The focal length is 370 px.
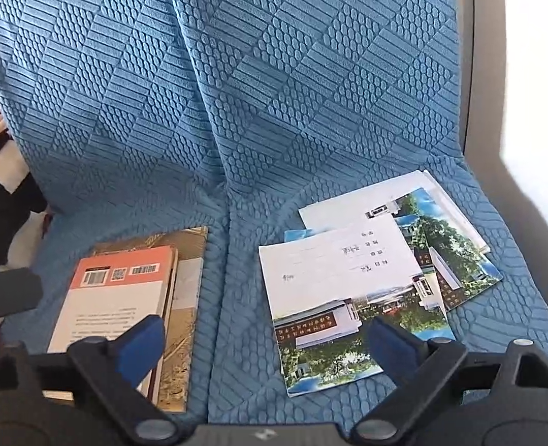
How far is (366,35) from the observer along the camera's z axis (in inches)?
15.78

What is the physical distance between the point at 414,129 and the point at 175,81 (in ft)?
1.06

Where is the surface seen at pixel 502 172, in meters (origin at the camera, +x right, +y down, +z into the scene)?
(0.373, -0.084, 0.536)

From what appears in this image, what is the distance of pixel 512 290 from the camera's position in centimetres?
34.1

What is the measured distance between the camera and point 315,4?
1.241 feet

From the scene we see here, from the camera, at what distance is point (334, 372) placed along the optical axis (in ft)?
1.05

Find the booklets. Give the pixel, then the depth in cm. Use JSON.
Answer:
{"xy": [353, 281], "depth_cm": 38.6}

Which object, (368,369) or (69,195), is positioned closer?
(368,369)

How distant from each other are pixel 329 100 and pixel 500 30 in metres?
0.29

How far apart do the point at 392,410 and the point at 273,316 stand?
32.2cm

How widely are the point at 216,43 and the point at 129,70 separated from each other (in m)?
0.13

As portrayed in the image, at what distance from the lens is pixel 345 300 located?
371mm

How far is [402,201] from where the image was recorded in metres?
0.45

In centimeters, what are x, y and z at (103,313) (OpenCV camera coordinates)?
(-20.4, 10.7, 41.2)

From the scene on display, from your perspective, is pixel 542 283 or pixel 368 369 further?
pixel 542 283

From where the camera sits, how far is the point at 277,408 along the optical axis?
0.31 meters

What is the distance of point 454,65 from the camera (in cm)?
41.3

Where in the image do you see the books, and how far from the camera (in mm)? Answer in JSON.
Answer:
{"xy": [123, 292], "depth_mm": 425}

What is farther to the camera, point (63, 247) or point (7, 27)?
point (63, 247)
